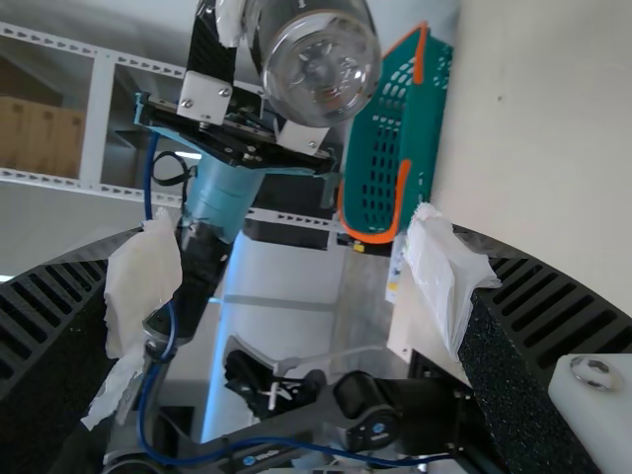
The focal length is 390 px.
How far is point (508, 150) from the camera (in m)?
0.486
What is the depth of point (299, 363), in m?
1.905
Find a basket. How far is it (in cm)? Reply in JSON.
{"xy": [379, 148], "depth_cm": 87.0}
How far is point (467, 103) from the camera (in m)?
0.578
